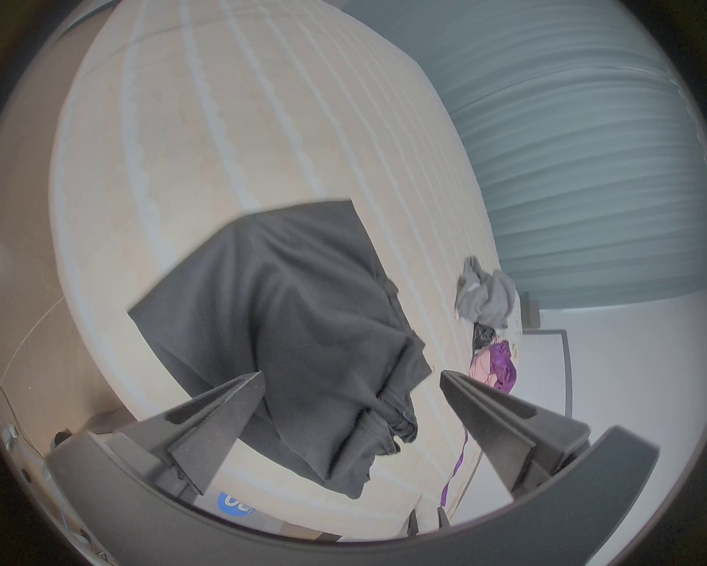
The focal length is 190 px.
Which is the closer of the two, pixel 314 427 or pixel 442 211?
pixel 314 427

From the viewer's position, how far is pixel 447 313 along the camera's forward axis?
367 mm

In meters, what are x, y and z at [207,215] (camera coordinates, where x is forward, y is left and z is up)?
(0.116, 0.108, 0.051)

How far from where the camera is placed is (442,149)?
509 mm

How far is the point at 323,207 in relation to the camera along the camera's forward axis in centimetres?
17.2

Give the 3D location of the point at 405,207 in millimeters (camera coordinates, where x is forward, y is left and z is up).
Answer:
(293, -85, 123)

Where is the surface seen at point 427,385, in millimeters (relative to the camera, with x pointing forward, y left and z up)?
(300, -131, -181)

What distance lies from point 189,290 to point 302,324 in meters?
0.085

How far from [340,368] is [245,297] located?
0.340 ft

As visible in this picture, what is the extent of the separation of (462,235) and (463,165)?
475mm

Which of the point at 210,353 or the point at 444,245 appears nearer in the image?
the point at 210,353

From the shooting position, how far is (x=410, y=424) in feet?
0.627

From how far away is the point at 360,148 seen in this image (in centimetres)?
23.6

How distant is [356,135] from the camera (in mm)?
234

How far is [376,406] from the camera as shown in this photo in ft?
0.595

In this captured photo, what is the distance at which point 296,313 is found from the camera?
145 millimetres

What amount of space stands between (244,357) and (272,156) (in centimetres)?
17.5

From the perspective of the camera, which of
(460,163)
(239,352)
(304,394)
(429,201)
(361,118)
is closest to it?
(239,352)

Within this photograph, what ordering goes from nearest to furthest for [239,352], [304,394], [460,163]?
[239,352] < [304,394] < [460,163]

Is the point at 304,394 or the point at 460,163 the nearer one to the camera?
the point at 304,394

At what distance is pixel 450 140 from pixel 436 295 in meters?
0.734

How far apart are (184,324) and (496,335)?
0.718 meters

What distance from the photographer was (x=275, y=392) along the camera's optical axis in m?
0.125
